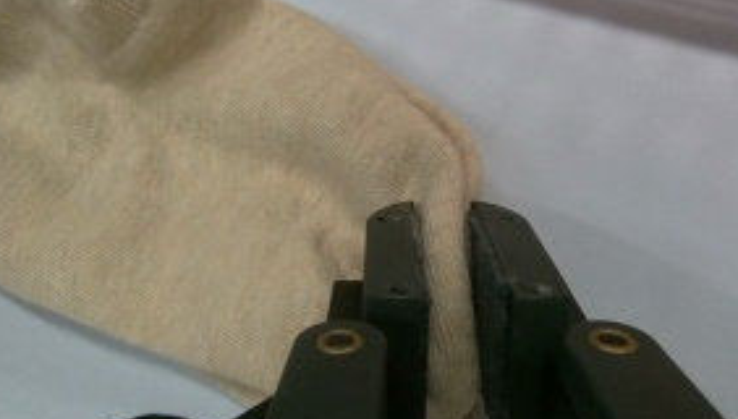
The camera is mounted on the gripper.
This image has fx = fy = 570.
Depth to the point at (6, 250), please. (Unit: m)
0.125 metres

depth from camera for the point at (720, 331)
(Unit: m)
0.097 metres

Tell me the distance from the viewpoint to the point at (493, 234). (Unit: m)
0.084 metres

